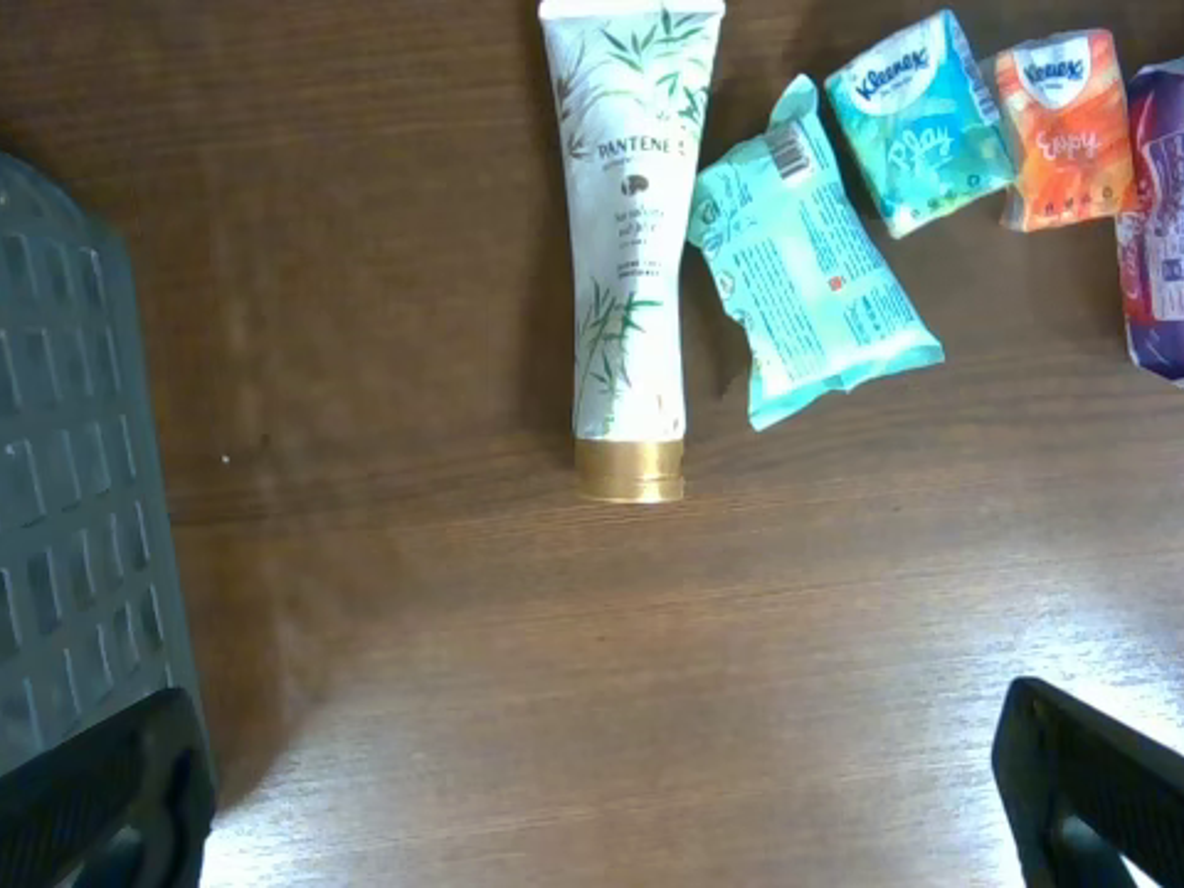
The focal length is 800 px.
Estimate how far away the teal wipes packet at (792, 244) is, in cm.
33.2
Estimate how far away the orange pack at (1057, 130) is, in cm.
32.5
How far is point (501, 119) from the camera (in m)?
0.355
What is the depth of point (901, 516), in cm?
38.3
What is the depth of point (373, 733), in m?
0.399
